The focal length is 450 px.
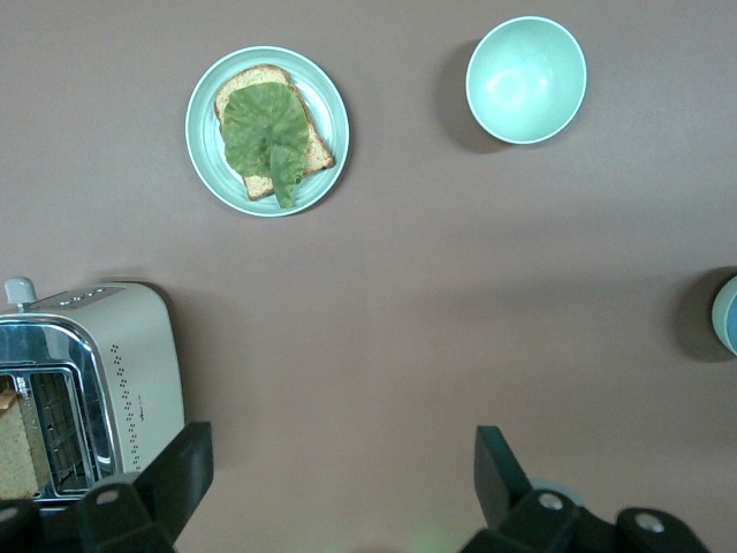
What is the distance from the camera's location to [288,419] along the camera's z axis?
0.65 metres

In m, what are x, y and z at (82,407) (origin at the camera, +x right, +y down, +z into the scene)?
(-0.298, 0.129, 0.455)

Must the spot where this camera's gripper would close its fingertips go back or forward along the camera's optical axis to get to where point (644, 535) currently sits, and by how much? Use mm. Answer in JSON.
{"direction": "back", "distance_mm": 73}

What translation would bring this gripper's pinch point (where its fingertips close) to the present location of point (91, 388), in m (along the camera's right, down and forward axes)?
(-0.273, 0.046, 0.283)

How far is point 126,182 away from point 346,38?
336 mm

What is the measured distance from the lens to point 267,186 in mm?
554

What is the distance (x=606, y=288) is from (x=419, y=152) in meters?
0.31

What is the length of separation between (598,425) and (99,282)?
730mm

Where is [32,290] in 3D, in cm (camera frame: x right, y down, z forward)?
(-36.5, 1.0, 47.6)

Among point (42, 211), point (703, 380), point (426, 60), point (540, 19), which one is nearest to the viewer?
point (540, 19)

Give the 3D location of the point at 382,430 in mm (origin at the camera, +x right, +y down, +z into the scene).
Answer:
(16, 216, 647)

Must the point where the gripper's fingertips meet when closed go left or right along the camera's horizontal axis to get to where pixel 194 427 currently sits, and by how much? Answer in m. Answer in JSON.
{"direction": "left", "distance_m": 0.047}

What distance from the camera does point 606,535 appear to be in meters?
0.10

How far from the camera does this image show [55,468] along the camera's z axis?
473 mm

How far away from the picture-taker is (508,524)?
96 mm

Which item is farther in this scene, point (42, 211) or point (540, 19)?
point (42, 211)

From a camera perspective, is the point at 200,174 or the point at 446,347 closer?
the point at 200,174

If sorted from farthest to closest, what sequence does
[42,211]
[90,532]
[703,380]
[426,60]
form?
[703,380]
[42,211]
[426,60]
[90,532]

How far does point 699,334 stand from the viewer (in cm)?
61.4

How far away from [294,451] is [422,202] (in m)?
0.40

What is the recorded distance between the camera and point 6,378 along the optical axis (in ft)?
1.46

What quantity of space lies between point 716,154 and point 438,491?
59.5 centimetres

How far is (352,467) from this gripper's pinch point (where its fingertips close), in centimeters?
53.9

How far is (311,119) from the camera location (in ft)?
1.78

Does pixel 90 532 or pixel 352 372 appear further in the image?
pixel 352 372

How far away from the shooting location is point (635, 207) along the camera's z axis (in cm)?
58.0

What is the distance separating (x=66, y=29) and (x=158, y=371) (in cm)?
43.3
